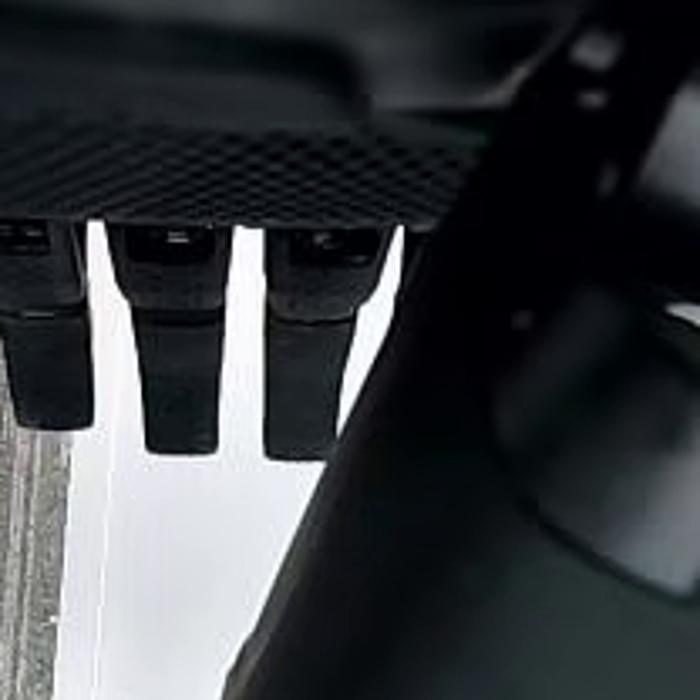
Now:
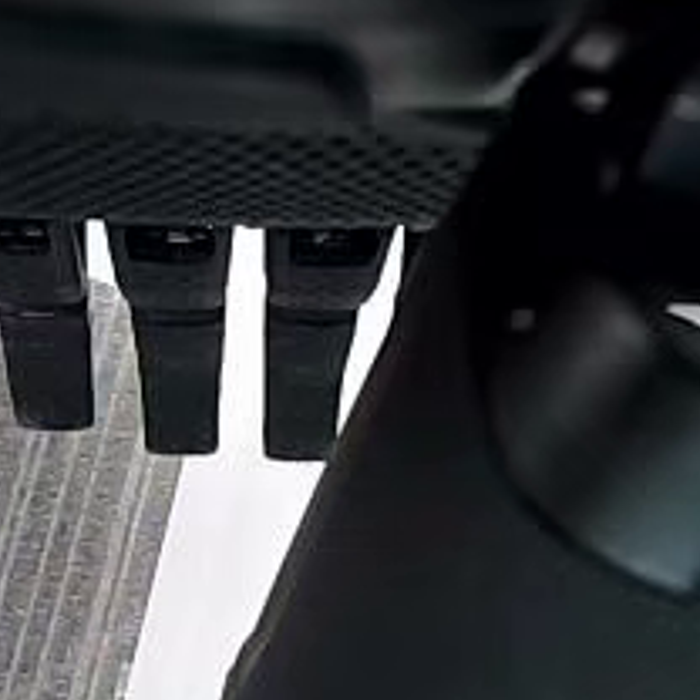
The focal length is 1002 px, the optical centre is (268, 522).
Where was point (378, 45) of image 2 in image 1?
on the gripper
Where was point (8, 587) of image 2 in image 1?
out of view
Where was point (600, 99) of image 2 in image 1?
on the gripper
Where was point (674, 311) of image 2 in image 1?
on the gripper
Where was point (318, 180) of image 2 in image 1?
on the gripper
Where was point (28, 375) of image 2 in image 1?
on the gripper
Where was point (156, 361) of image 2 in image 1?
on the gripper
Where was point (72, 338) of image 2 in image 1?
on the gripper
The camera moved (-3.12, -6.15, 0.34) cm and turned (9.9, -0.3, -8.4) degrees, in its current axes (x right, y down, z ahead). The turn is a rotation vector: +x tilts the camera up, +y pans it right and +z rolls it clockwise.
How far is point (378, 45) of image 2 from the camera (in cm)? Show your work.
In image 1: it moves with the camera, so can't triangulate
Depth: about 4.9 cm
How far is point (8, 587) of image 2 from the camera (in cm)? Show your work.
In image 1: out of view, so can't triangulate
Depth: about 61.3 cm
